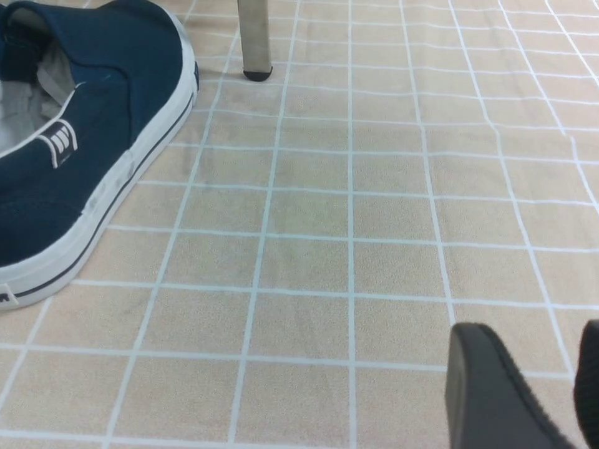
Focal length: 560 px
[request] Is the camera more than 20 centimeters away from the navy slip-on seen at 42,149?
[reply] yes
